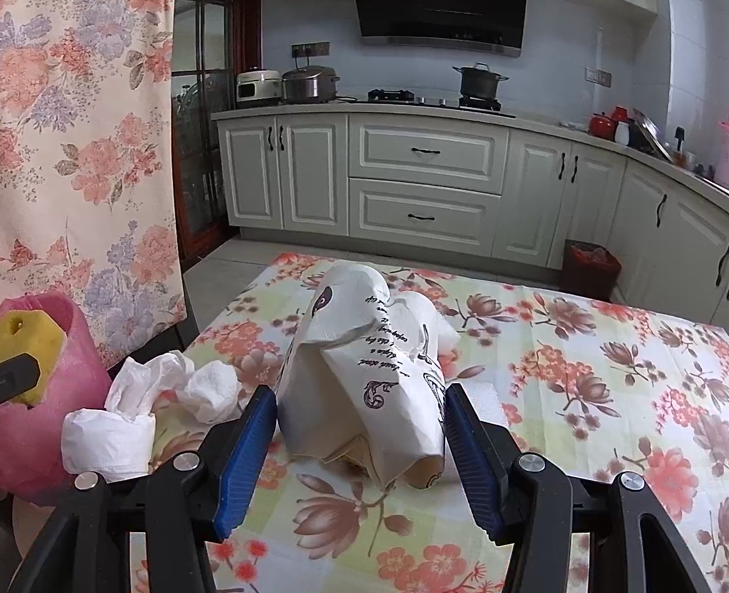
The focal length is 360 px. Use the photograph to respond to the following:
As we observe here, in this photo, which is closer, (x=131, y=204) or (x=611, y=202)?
(x=131, y=204)

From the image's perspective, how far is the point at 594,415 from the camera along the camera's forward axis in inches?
11.22

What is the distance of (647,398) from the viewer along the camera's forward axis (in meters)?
0.294

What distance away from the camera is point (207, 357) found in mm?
358

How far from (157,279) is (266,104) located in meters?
1.534

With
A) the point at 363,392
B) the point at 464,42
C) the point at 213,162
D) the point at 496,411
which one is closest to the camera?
the point at 363,392

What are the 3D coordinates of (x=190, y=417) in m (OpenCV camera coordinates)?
(-0.161, 0.111, 0.290)

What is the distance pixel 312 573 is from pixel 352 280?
199 millimetres

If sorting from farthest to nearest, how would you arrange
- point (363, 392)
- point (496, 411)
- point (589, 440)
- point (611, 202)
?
point (611, 202) → point (589, 440) → point (496, 411) → point (363, 392)

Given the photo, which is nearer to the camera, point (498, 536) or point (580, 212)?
point (498, 536)

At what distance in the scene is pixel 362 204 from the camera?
1.739 metres

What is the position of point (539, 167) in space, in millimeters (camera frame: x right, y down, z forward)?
(783, -579, 1394)

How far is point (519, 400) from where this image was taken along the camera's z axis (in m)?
0.308

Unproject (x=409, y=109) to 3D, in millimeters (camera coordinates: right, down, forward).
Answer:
(200, -820, 1413)

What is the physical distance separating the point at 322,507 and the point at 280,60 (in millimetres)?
2446

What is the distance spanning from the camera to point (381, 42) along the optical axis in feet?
5.601

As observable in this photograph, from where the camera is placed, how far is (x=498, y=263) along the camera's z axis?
1709mm

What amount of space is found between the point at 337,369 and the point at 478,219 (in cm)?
165.0

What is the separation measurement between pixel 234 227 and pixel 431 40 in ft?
5.467

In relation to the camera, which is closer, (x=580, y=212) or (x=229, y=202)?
(x=580, y=212)

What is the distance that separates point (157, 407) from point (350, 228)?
1601 mm

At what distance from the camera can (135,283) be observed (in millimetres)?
590

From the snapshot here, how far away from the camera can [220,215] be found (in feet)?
7.153
